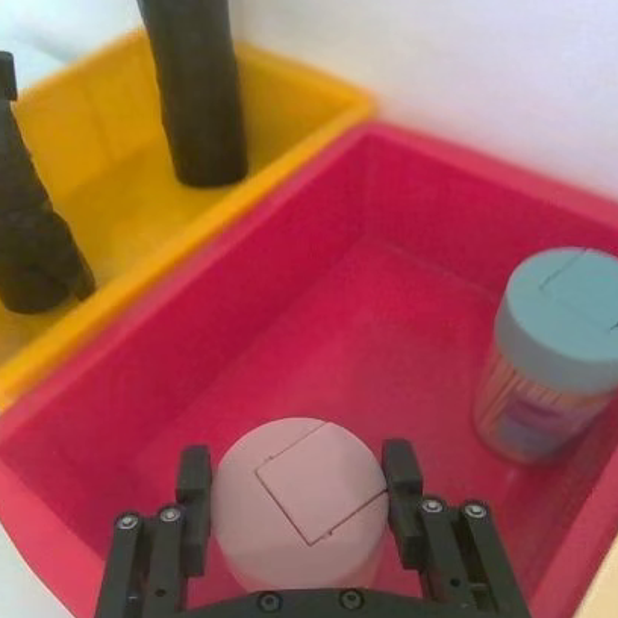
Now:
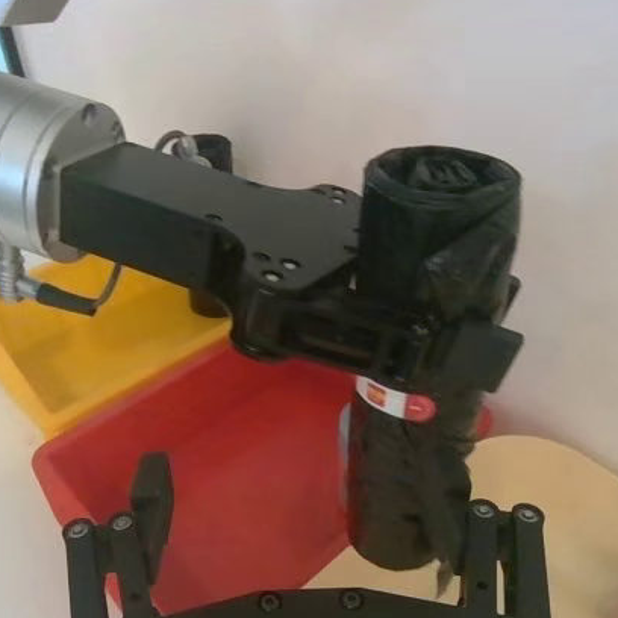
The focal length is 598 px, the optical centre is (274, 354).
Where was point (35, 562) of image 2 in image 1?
[7, 616]
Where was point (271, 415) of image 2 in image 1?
[333, 323]
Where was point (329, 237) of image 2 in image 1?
moved
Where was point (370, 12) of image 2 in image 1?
out of view
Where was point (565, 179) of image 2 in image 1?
out of view
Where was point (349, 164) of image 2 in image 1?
out of view
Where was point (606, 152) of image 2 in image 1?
out of view
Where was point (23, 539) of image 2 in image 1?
out of view
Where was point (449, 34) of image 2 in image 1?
out of view
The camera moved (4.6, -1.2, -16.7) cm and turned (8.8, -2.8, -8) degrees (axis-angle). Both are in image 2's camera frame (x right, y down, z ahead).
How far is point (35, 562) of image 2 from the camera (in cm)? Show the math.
Same point in image 1: (7, 616)
Lens distortion: small
Corrected for the turn = (7, 616) rotated by (-8.8, 2.8, 8) degrees = (-20, 685)
Parallax in y = 685 - 562 = 123 px
Pixels from centre = 685 - 354 = 331 px
Depth = (focal length * move down - pixels from centre * move ahead) / parallax = (598 * (-1.2) - 331 * (-16.7)) / 123 = (-717.6 - (-5527.7)) / 123 = 4810.1 / 123 = 39.1 cm
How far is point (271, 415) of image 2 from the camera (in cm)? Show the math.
Same point in image 1: (333, 323)
Lens distortion: small
Corrected for the turn = (333, 323) rotated by (-8.8, 2.8, 8) degrees = (360, 426)
Parallax in x = 360 - 271 = 89 px
Pixels from centre = 360 - 274 = 86 px
Depth = (focal length * move right - pixels from centre * move ahead) / parallax = (598 * 4.6 - 86 * (-16.7)) / 89 = (2750.8 - (-1436.2)) / 89 = 4187 / 89 = 47.0 cm
